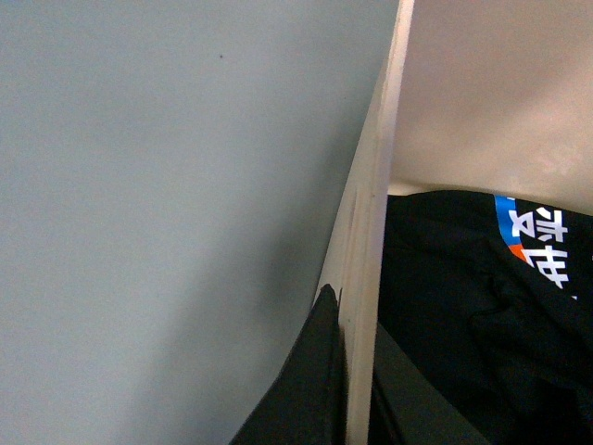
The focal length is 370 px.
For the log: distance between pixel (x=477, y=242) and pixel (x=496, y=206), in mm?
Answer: I get 36 mm.
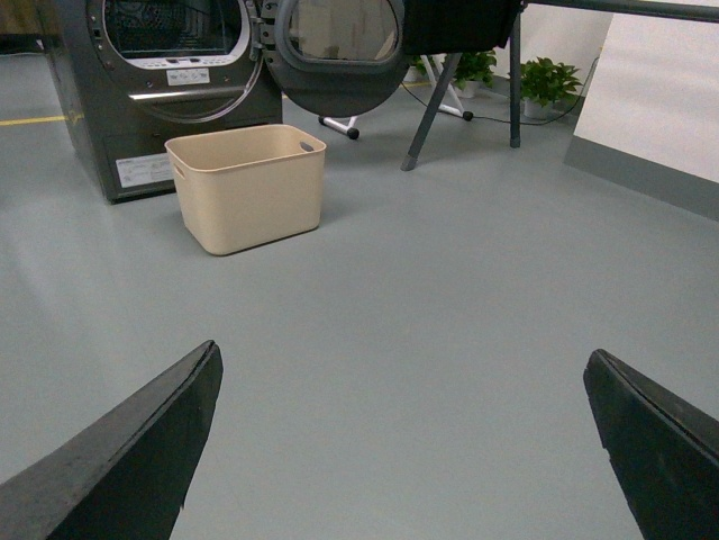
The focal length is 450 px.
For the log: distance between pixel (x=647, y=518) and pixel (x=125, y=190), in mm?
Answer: I get 1485 mm.
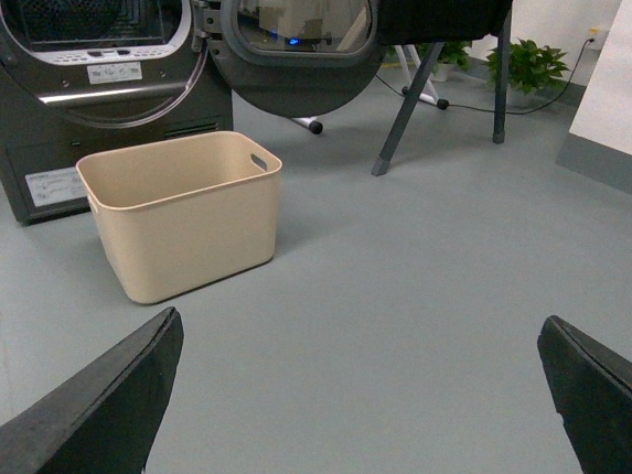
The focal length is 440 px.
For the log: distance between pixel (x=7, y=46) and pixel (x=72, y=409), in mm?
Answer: I get 1156 mm.
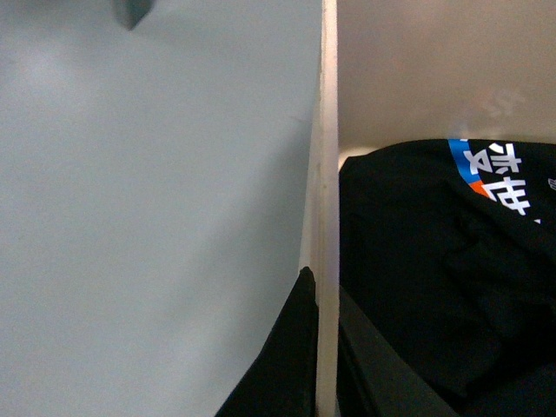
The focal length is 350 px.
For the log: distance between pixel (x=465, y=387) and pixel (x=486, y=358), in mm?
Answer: I get 24 mm.
